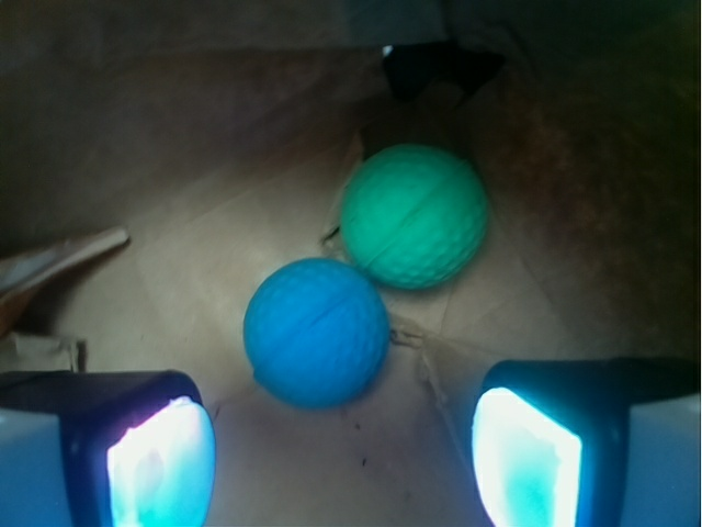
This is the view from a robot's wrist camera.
Could you estimate how far the spot at pixel [49, 129] is from the camera? No need to be exact. Tell me briefly.
Answer:
Roughly 10 cm from the viewpoint.
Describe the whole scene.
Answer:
A blue ball and a green ball, both with dimpled surfaces and a visible seam, sit close together on a brownish, creased surface. Two gripper fingers with brightly glowing tips reach in from the lower left and lower right. The edges of the scene are dim, with a small dark scrap near the top.
Estimate the extra distance from the camera to the spot at pixel [299, 192] compared with the spot at pixel [607, 195]. No need to be exact. Tell me briefly.
Answer:
The spot at pixel [299, 192] sits 3 cm further back.
The spot at pixel [495, 290] is how far from the camera? No need to be exact. Tell me briefly.
Answer:
It's 12 cm away.
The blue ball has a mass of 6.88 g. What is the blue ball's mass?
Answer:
The blue ball's mass is 6.88 g.
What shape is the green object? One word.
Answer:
Round
Let me know the depth of the blue ball @ [315, 331]. No need to be exact. Tell me briefly.
Answer:
The depth is 9 cm.
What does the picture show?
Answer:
It shows a green ball and a blue ball on a creased brown surface, with two glowing gripper fingers at the bottom.
